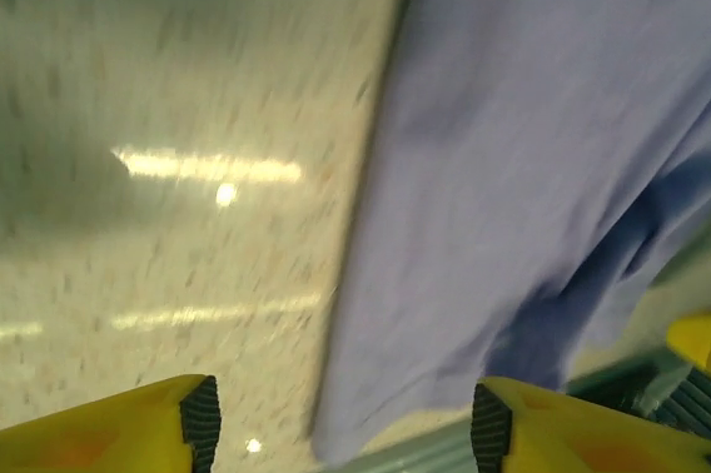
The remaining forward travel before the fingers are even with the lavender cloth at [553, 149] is 101 mm.
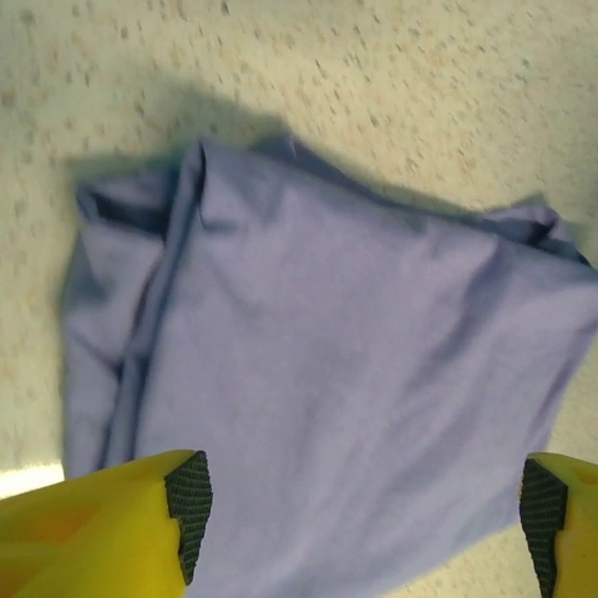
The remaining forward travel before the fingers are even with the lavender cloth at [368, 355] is 128 mm.
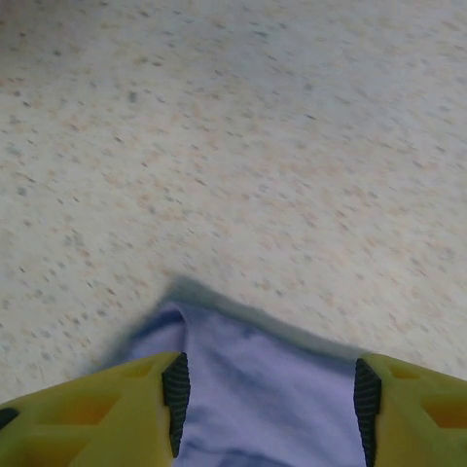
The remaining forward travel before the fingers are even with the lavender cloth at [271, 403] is 81 mm.
